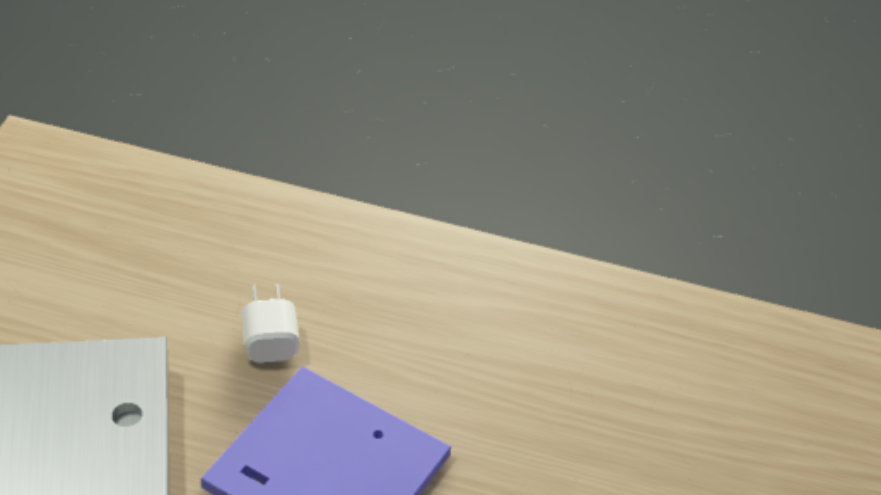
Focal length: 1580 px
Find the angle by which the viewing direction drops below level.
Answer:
46 deg
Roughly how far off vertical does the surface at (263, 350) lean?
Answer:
0 deg
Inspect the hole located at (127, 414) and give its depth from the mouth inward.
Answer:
0.8 centimetres
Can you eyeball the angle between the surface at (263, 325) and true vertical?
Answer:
87 deg
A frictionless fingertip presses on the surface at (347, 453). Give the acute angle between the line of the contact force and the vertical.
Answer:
0 deg
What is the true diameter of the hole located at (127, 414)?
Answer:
1.5 centimetres
